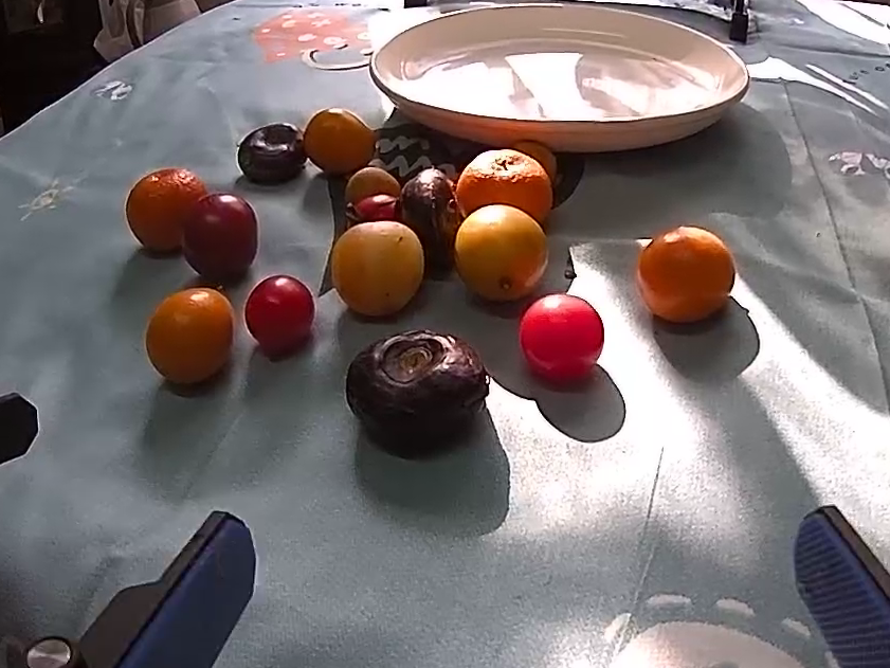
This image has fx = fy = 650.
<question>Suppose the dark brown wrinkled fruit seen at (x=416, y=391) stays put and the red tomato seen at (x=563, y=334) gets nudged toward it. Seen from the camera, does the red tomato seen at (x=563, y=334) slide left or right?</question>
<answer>left</answer>
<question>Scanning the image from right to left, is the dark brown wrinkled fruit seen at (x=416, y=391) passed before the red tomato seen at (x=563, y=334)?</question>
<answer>no</answer>
